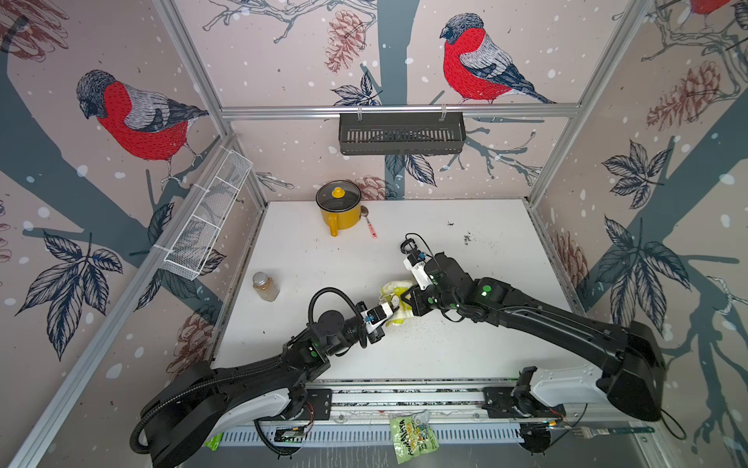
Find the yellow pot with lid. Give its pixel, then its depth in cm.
(339, 206), 105.0 cm
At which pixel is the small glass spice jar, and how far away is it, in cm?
(265, 286), 88.1 cm
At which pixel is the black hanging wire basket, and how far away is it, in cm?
(442, 132), 95.3 cm
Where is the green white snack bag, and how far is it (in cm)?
(413, 436), 69.4 cm
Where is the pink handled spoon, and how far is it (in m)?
(364, 210), 1.185 m
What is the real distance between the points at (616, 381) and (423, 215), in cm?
84.0
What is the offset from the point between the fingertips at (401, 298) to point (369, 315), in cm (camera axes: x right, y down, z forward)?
-8.1, 0.2, -13.8
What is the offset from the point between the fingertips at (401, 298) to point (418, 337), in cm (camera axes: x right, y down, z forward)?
5.9, 14.6, 10.2
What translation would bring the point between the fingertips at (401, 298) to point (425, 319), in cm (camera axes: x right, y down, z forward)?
8.4, 10.3, 13.4
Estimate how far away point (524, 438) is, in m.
0.710
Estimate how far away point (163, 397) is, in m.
0.446
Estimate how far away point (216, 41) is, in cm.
79.6
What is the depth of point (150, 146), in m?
0.701
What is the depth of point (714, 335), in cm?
55.9
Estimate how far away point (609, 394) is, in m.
0.446
